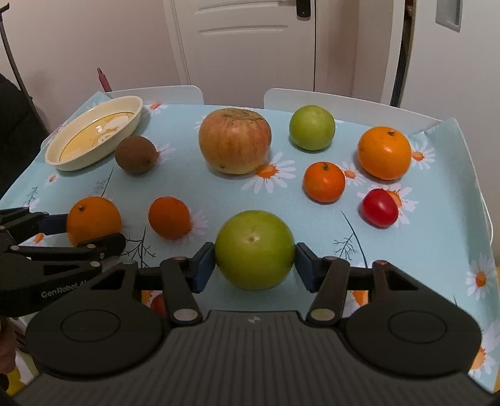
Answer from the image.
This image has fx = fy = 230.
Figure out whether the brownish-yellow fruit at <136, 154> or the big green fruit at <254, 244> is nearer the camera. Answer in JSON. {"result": "big green fruit"}
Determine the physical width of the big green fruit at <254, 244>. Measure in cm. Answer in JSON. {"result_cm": 4.4}
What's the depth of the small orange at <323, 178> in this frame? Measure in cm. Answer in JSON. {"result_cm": 19.3}
